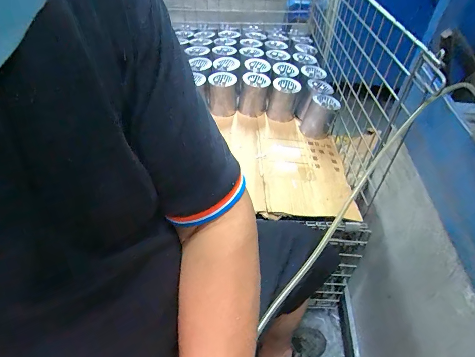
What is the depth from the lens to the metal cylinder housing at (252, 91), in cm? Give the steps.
Opposite edges: (258, 73), (248, 116)
True size across the view ~ 14.5 cm
Size in pixels = sqrt((258 - 248)**2 + (116 - 73)**2) = 44 px
Focal length ~ 310 px
Distance from the camera = focal length * true size / size in pixels = 310 * 14.5 / 44 = 102.2 cm
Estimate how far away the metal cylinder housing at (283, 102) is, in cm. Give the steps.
Opposite edges: (288, 77), (277, 121)
True size across the view ~ 14.5 cm
Size in pixels = sqrt((288 - 277)**2 + (121 - 77)**2) = 45 px
Distance from the camera = focal length * true size / size in pixels = 310 * 14.5 / 45 = 99.9 cm
